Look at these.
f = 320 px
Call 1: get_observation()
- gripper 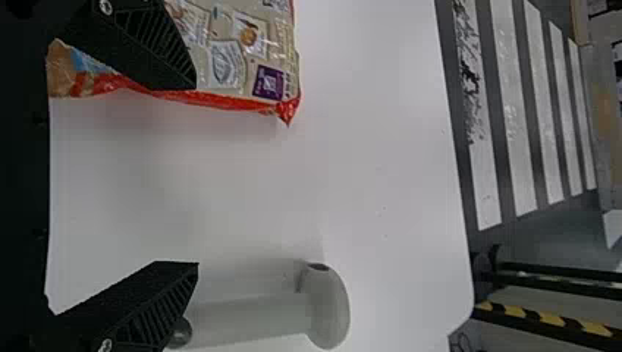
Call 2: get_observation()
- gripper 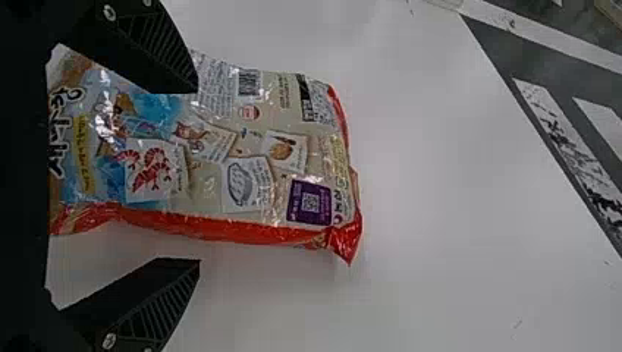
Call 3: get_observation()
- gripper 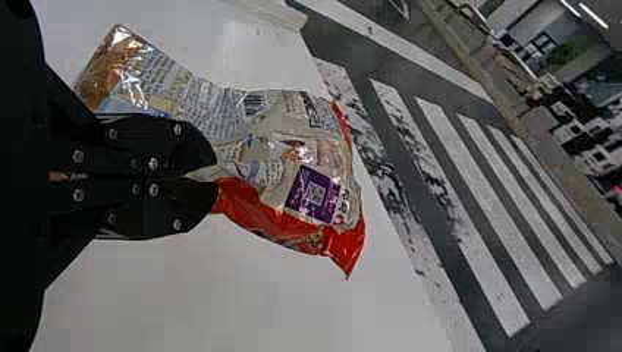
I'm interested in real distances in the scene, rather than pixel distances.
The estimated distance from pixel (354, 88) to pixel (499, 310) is 1.90 m.
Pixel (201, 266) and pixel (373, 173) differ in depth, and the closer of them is pixel (201, 266).
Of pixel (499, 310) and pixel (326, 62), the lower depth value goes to pixel (499, 310).
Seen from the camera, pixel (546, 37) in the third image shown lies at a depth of 11.92 m.
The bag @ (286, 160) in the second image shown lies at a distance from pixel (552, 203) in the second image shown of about 0.35 m.
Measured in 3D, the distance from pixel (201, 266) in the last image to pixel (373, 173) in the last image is 1.82 m.
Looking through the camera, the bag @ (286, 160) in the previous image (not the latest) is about 0.21 m away.
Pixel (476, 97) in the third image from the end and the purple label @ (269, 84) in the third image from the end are 2.52 m apart.
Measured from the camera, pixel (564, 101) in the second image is 2.61 m away.
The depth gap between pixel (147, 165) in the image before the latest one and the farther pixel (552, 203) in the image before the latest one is 0.21 m.
